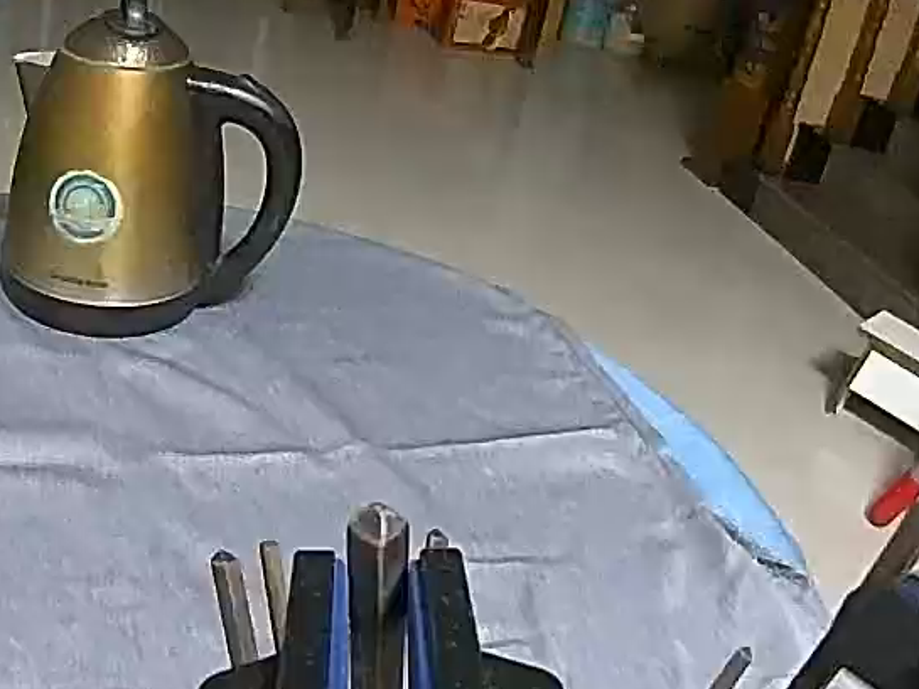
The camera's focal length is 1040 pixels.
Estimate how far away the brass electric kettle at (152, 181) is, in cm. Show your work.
Physical span ≈ 22.3 cm
Edge pixels: (136, 336), (169, 26)
Apparent span = sqrt((169 - 136)^2 + (336 - 26)^2) = 312 px
Distance from the camera = focal length * physical span / apparent span = 1040 * 22.3 / 312 = 74.3 cm
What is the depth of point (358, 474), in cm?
65.3
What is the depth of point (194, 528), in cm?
57.8
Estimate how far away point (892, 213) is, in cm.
283.1
